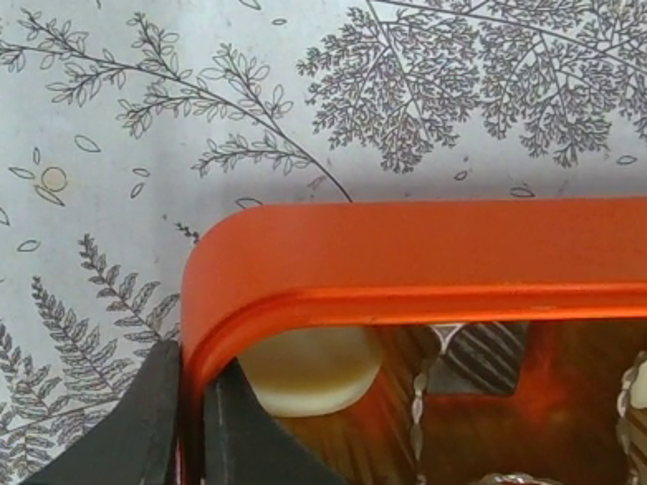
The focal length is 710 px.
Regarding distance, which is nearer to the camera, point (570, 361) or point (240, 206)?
point (570, 361)

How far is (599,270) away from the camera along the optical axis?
126 millimetres

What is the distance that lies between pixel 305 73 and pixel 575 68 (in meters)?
0.08

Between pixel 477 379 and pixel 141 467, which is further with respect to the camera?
pixel 477 379

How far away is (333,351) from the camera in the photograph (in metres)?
0.17

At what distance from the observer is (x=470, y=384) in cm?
18.6

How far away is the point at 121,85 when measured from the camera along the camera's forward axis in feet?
0.66

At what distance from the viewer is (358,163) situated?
216 mm

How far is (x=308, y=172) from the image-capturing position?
0.21 m

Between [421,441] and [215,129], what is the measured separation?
0.10 metres

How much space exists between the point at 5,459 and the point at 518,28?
0.659ft

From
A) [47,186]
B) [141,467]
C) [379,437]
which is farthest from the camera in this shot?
[47,186]

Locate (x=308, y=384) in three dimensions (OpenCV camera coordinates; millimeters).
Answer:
(-4, 33, 164)

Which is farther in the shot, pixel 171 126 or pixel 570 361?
pixel 171 126

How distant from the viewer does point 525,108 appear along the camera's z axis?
0.734 feet

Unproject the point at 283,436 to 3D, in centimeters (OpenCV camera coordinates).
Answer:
(-0.5, 2.6, 9.4)

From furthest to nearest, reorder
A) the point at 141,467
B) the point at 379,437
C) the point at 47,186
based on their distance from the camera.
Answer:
the point at 47,186, the point at 379,437, the point at 141,467

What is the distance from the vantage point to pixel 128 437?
90 mm

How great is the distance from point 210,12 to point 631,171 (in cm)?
13.4

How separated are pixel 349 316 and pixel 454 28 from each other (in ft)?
0.44

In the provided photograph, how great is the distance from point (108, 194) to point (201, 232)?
3.0cm

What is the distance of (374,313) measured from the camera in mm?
111

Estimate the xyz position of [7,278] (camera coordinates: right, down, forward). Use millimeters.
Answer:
(-94, 11, 200)
